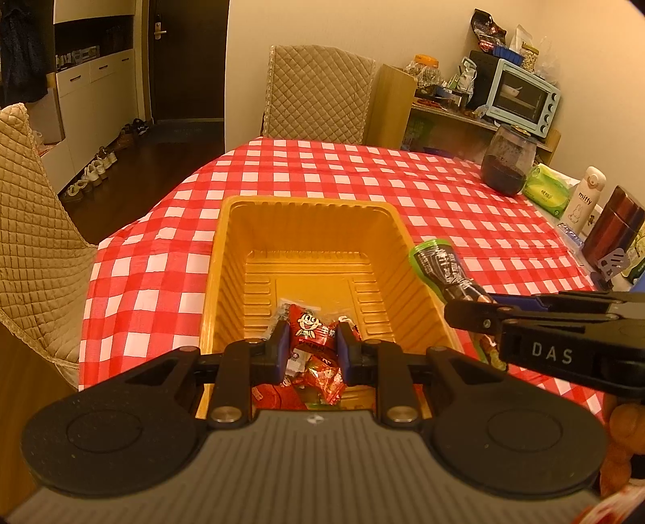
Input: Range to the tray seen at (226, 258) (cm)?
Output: Looks like 28.6cm.
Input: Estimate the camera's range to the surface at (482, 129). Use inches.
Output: I'd estimate 48.7in.
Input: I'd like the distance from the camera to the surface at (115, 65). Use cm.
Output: 180.1cm.
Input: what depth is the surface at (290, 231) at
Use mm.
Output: 371mm.
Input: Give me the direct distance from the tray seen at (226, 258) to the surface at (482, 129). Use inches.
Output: 57.7in or so.
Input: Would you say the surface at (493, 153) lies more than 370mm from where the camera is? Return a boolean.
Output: true
